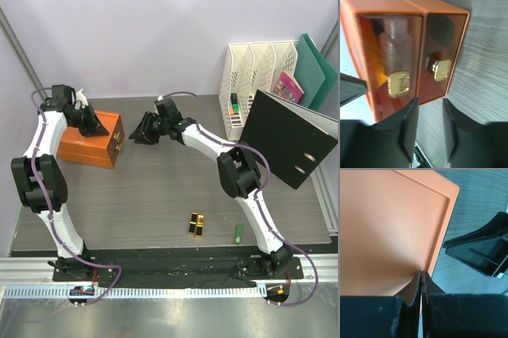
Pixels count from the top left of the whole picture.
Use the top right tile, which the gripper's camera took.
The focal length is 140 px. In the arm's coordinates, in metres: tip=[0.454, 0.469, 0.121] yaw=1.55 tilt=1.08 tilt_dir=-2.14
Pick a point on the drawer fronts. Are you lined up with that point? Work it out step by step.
Drawer fronts: pixel (407, 60)
Where the gripper would land if lowered vertically: (487, 82)
Error right in the image ~ -0.058 m
Error up in the image ~ 0.033 m
Image right, in the arm's axes = (cos(yaw), sin(yaw)) = (cos(1.55), sin(1.55)) = (0.021, 1.000)
Image up, in the arm's axes = (-sin(yaw), cos(yaw)) = (-1.000, 0.021)
Move = error right * image right + error up * image up = -0.058 * (0.021, 1.000) + 0.033 * (-1.000, 0.021) = (-0.034, -0.057) m
Goal = tip + move = (0.454, 0.469) + (-0.034, -0.057) = (0.420, 0.412) m
Length of the move = sqrt((-0.034)**2 + (-0.057)**2) = 0.066 m
Lined up (within 0.02 m)? 0.066 >= 0.02, so no
